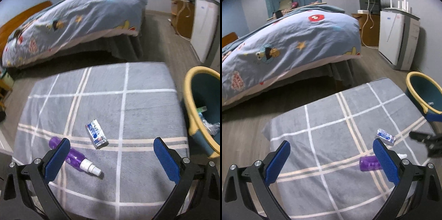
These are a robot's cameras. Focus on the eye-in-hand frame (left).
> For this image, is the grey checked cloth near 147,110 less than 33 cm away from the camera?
yep
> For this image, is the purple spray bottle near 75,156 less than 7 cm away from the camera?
nope
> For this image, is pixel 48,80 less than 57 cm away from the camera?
yep
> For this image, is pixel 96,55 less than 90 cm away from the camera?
yep
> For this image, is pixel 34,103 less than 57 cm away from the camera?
yep
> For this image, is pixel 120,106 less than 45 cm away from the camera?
yep
